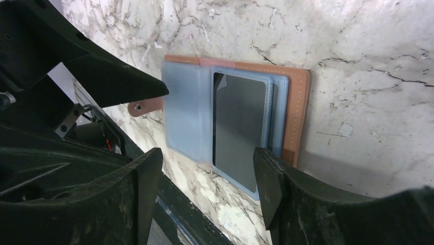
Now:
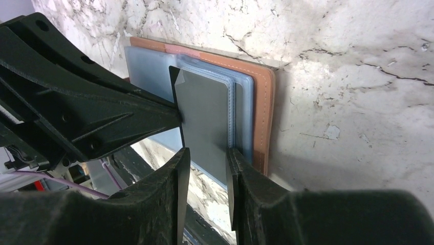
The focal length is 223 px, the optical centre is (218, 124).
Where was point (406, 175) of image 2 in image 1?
[411, 166]
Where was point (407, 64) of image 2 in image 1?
[410, 69]
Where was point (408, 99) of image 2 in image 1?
[411, 99]
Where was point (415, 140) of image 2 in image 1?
[419, 133]
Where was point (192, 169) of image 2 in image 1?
[207, 172]
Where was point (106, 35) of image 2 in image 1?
[135, 47]
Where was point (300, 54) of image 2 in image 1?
[319, 63]
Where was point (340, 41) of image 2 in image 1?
[354, 51]
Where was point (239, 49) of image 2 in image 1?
[265, 59]
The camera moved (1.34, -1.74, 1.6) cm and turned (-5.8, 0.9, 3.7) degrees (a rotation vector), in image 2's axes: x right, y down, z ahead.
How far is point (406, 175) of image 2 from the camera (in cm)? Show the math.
Same point in image 1: (411, 166)
Lens distortion: small
Without the rotation = (411, 166) rotated by (5.8, -0.9, -3.7) degrees = (404, 131)
Shift in y = 131 - 175 = -44 px
Pixels from centre = 131 - 124 = 7 px
Depth = (focal length * move down - pixels from centre * move ahead) / shift = (223 * (-1.74) - 7 * 1.6) / (-44) = (-388.02 - 11.2) / (-44) = -399.22 / (-44) = 9.1 cm
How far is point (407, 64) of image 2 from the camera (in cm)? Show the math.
Same point in image 1: (410, 69)
Lens distortion: small
Without the rotation = (410, 69) rotated by (5.8, -0.9, -3.7) degrees = (406, 33)
Shift in y = 33 - 64 = -31 px
Pixels from centre = 33 - 124 = -91 px
Depth = (focal length * move down - pixels from centre * move ahead) / shift = (223 * (-1.74) - (-91) * 1.6) / (-31) = (-388.02 - (-145.6)) / (-31) = -242.42 / (-31) = 7.8 cm
